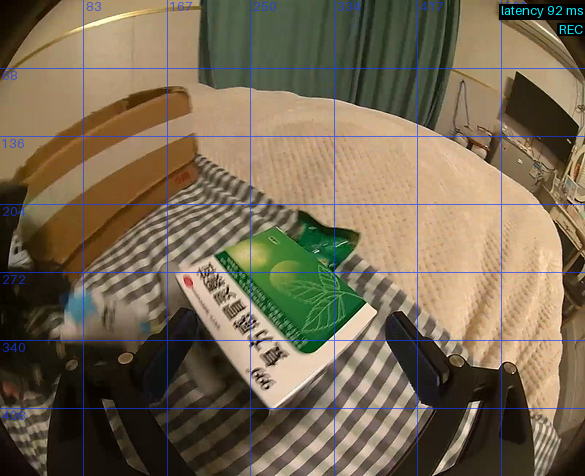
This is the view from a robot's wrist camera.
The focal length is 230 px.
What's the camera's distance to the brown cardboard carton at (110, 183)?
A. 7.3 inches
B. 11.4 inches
A
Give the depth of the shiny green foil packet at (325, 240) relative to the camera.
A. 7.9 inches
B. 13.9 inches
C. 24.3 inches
A
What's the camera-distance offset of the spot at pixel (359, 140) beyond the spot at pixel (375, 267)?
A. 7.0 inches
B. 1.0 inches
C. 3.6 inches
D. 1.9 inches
C
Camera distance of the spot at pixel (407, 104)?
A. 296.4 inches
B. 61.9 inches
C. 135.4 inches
B
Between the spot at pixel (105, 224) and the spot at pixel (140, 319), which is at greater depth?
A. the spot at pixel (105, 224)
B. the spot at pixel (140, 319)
A
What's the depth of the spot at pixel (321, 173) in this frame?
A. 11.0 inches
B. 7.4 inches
A
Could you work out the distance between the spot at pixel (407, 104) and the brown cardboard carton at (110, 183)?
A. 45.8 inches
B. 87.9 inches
B
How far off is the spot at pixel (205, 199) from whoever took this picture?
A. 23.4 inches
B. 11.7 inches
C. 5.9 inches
B
